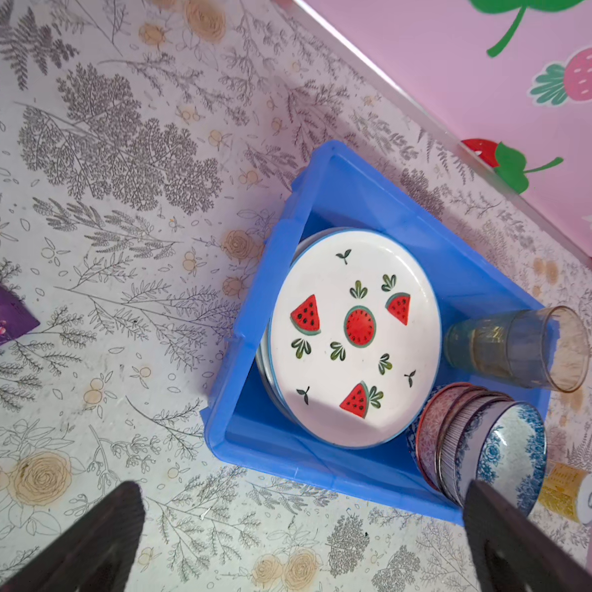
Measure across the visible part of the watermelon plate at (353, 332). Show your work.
Real size ~ 4.0 cm
Edges: (358, 346), (362, 306)
Apparent size = sqrt((362 - 358)**2 + (346 - 306)**2) = 40 px
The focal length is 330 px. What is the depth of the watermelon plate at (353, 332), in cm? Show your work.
Distance from the camera = focal length * real size / apparent size = 330 * 4.0 / 40 = 33.0 cm
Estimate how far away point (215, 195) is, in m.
0.325
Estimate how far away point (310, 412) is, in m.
0.321
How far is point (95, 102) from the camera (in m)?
0.282
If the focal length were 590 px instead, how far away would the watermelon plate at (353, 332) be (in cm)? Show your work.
Distance from the camera = focal length * real size / apparent size = 590 * 4.0 / 40 = 59.0 cm
